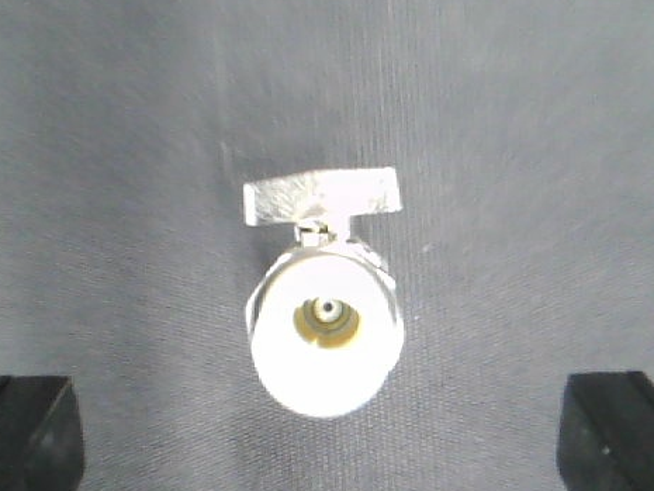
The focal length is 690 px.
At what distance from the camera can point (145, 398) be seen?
0.251 metres

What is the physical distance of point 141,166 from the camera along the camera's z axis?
0.242 m

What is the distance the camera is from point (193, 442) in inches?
9.98

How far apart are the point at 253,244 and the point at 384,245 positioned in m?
0.046

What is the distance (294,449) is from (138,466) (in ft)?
0.183

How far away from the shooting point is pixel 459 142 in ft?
0.783

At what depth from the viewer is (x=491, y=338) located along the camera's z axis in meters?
0.248

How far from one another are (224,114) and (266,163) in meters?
0.022

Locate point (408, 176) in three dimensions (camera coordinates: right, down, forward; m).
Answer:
(0.028, -0.024, 0.240)

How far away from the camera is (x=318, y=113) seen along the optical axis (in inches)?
9.40

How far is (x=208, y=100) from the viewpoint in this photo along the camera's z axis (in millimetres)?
240

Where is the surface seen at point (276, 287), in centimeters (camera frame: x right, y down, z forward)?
(-1.2, 1.0, 17.0)

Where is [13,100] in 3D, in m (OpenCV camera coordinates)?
(-0.108, -0.050, 0.237)

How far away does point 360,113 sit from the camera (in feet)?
0.784

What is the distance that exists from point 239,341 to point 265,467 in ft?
0.157

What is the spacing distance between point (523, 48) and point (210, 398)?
164 mm

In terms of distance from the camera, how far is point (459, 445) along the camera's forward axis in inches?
9.97

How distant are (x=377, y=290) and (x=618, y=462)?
86 mm
